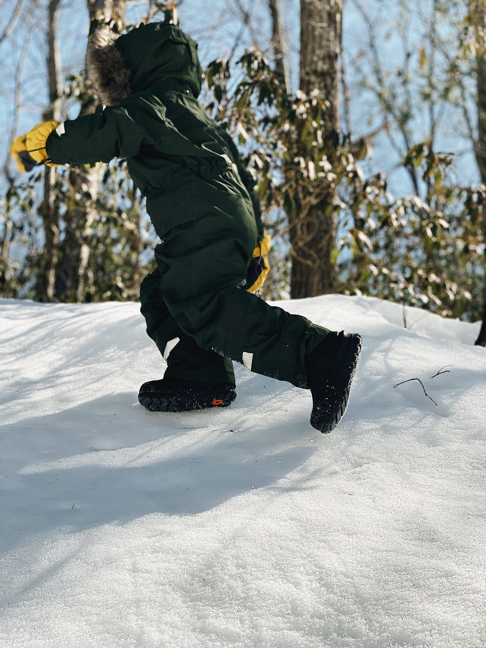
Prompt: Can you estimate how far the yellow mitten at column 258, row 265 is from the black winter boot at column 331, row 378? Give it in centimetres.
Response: 45.1 cm

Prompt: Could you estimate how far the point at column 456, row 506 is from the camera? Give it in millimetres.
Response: 1222 mm

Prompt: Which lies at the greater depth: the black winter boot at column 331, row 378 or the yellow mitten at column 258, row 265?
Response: The yellow mitten

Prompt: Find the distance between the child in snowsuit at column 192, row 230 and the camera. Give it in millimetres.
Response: 1545 mm

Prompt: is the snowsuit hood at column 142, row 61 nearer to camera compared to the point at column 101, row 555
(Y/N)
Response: N

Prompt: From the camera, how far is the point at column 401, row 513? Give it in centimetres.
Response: 120.3 cm

